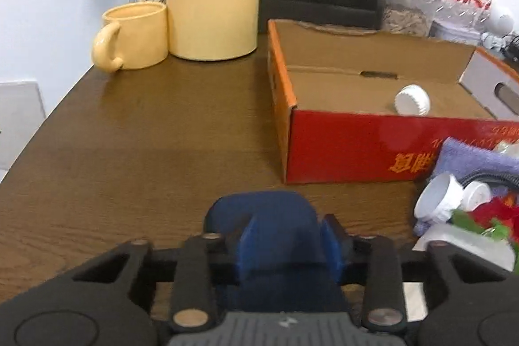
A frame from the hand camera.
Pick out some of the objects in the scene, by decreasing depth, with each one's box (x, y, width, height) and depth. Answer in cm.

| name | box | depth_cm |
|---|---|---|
| yellow mug | [91, 2, 77, 70] | 39.3 |
| white bottle cap | [394, 84, 37, 32] | 34.5 |
| white bottle cap | [414, 172, 50, 51] | 21.8 |
| white bottle cap | [460, 181, 31, 31] | 21.7 |

